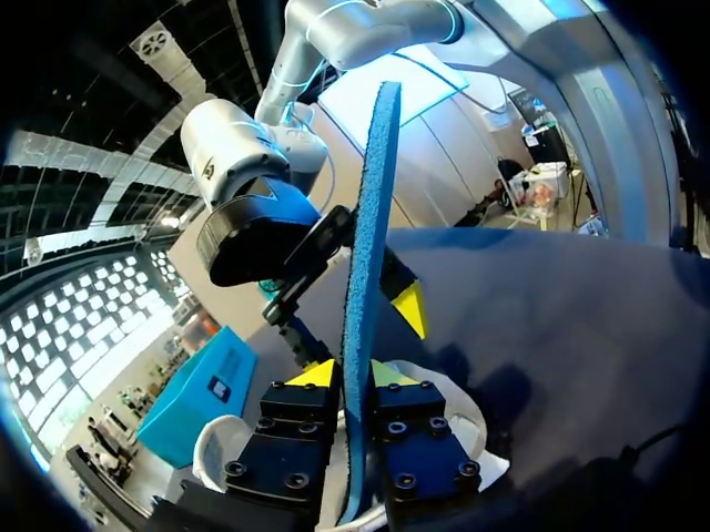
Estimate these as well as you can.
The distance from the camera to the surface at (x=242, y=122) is 20.2 cm.
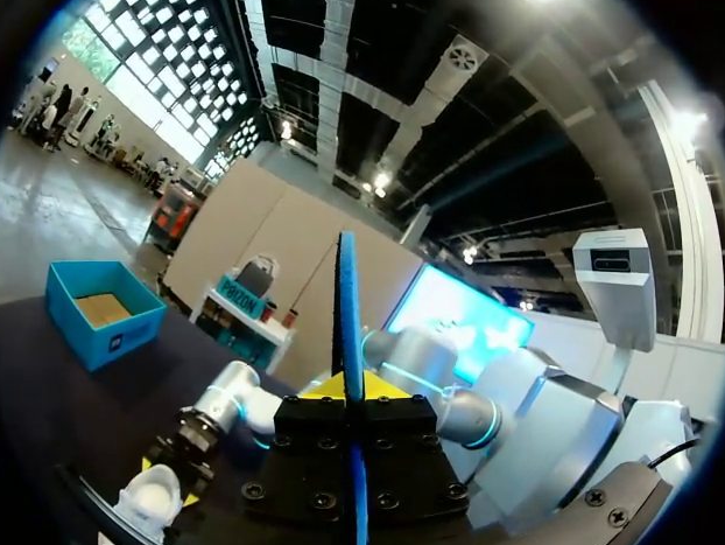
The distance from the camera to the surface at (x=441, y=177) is 556.8 cm.
